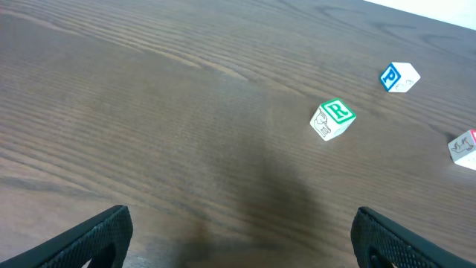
> do i go right to grab the white block at [462, 146]?
yes
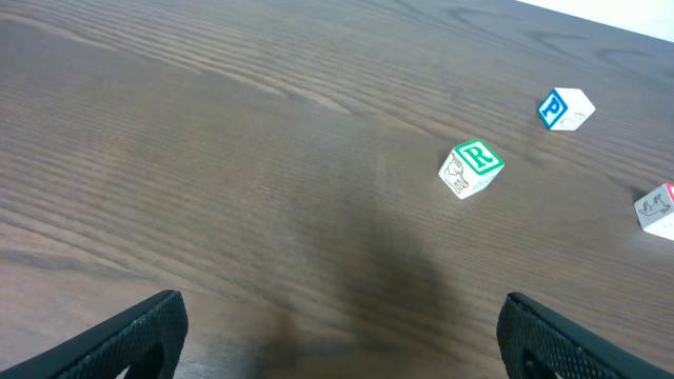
> do i go right to grab the white block at [654, 206]?
yes
